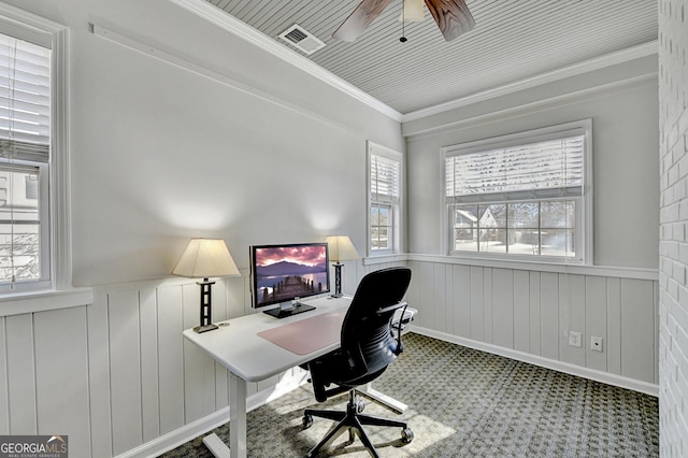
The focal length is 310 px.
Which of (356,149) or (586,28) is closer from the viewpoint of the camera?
(586,28)

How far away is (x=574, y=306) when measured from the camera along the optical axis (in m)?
2.77

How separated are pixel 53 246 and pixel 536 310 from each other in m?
3.66

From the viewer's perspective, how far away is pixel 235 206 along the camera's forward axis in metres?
2.19

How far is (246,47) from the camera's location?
2.25 metres

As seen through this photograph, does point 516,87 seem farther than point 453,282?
No

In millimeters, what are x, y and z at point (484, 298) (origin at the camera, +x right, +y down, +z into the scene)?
(1500, 741, 3273)

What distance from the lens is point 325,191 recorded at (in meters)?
2.87

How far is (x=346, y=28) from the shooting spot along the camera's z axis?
5.61 ft

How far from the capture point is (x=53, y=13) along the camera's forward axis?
1.48 metres

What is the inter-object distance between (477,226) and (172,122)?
3003 millimetres

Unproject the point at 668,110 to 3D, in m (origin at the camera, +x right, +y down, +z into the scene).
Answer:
(1.29, -0.47, 1.22)

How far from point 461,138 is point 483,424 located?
2.76m

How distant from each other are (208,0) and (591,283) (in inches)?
145

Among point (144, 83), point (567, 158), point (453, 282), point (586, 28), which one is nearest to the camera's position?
point (144, 83)

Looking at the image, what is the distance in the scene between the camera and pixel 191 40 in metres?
1.96

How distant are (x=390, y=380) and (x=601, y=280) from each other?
6.60 feet

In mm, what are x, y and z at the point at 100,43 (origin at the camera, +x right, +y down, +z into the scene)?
(-1282, -977, 1612)

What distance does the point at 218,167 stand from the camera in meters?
2.10

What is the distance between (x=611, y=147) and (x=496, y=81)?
3.77ft

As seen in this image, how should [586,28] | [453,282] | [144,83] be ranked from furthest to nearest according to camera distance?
1. [453,282]
2. [586,28]
3. [144,83]

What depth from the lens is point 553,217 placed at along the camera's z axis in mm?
2889
